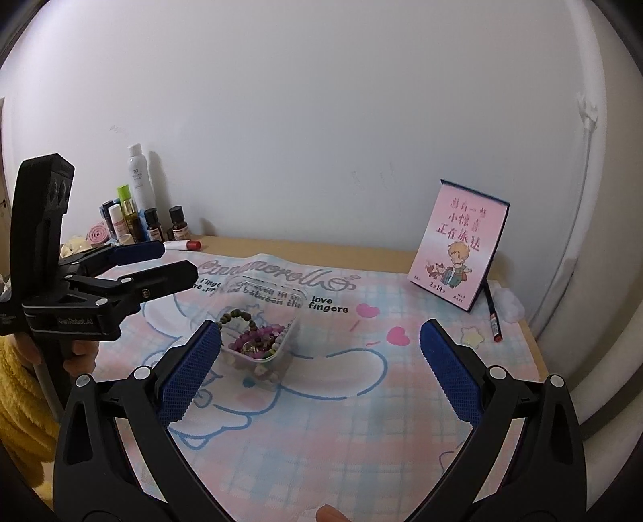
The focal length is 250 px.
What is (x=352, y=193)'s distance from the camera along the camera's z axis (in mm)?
432

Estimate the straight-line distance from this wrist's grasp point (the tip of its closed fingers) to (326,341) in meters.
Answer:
0.160

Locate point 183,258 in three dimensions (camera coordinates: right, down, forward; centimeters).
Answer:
(-26.9, 0.8, 43.3)

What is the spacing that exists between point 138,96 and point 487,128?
0.755m

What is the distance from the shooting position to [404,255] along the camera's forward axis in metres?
0.441

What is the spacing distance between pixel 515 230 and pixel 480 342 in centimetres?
27.9

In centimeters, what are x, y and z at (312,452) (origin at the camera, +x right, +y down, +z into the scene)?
(-0.7, 17.2, 16.3)

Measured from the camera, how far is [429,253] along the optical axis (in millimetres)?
317

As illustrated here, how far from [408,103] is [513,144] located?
0.694 ft

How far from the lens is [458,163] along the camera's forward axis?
36.0 cm

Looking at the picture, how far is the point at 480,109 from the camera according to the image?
0.302 m

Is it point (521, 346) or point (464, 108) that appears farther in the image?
point (464, 108)

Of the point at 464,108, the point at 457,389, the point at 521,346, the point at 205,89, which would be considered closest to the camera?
the point at 457,389

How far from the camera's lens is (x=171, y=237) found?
1.615 ft

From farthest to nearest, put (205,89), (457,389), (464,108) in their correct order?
1. (205,89)
2. (464,108)
3. (457,389)

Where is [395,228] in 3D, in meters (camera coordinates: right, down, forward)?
(0.140, -0.048, 0.445)

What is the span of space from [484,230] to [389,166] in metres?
0.198

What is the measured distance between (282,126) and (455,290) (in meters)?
0.383

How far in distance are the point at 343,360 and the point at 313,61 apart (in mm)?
450

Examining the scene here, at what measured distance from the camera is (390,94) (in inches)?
13.05

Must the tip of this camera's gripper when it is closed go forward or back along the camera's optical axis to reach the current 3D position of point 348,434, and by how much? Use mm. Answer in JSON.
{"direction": "forward", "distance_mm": 49}

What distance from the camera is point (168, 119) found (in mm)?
411

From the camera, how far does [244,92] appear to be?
0.368m

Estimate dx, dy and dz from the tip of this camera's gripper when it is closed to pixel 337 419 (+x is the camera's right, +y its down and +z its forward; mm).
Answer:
(15, 117, 62)

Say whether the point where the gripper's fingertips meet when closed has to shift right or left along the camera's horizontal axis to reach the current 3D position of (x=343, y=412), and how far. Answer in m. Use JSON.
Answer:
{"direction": "right", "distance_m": 0.020}

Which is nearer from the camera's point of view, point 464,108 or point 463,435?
point 463,435

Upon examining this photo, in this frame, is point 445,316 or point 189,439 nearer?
point 189,439
